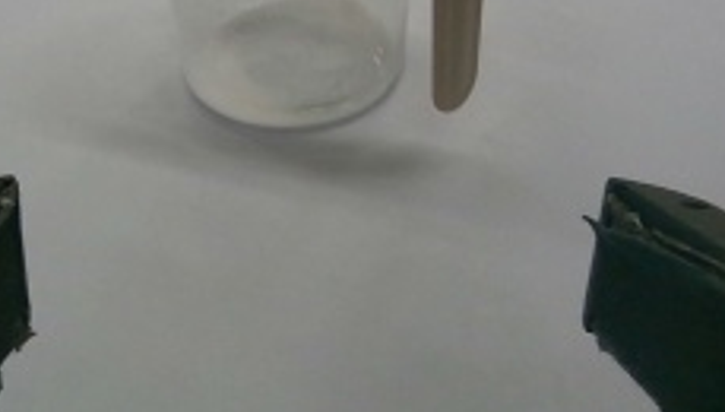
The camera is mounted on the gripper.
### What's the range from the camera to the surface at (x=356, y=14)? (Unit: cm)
21 cm

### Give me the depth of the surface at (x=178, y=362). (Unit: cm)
17 cm

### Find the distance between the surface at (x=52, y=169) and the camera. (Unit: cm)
21 cm

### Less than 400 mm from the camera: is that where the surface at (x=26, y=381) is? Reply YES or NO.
YES

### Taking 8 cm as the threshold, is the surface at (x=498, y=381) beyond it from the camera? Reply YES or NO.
YES

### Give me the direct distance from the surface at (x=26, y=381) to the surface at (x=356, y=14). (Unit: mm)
137 mm

